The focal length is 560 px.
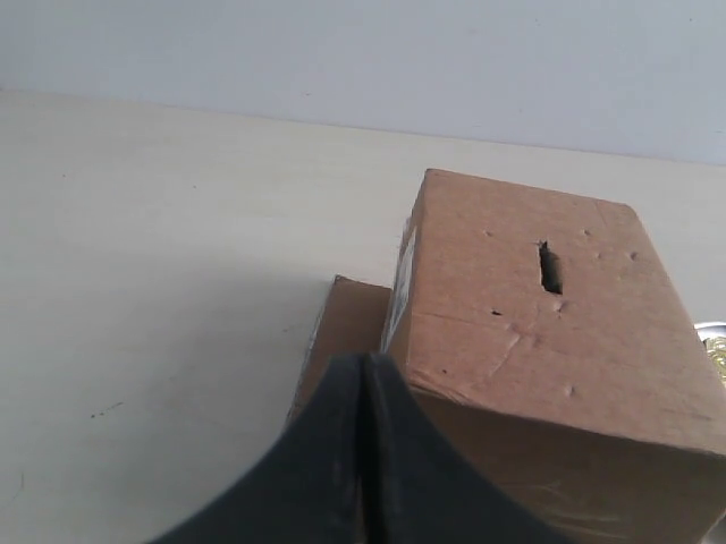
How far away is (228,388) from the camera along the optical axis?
33.5 centimetres

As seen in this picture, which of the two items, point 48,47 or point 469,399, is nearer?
point 469,399

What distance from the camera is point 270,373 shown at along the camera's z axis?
34.8 centimetres

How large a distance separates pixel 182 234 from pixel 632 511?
0.362m

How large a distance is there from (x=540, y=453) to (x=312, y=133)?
0.496m

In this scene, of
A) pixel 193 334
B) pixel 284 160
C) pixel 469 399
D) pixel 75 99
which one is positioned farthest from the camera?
pixel 75 99

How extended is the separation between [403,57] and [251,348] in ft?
1.308

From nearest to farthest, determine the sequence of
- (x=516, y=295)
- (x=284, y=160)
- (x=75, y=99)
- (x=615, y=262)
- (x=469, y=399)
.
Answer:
1. (x=469, y=399)
2. (x=516, y=295)
3. (x=615, y=262)
4. (x=284, y=160)
5. (x=75, y=99)

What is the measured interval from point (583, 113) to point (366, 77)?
0.855 feet

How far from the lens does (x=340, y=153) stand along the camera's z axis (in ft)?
2.008

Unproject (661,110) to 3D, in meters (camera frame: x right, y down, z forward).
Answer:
(0.354, -0.160, 0.663)

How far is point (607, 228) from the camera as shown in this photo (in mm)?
331

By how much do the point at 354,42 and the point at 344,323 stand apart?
14.03 inches

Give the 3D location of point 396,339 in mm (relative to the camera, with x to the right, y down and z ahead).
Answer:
(17, 43, 259)

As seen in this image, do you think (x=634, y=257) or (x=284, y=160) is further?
(x=284, y=160)

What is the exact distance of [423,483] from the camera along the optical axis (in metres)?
0.071

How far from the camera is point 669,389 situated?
0.229 metres

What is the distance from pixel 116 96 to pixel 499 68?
440 millimetres

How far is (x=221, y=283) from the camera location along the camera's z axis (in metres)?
0.412

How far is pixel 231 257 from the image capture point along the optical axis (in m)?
0.439

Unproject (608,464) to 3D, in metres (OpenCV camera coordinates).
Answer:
(0.094, 0.083, 0.215)

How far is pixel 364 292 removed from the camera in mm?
418
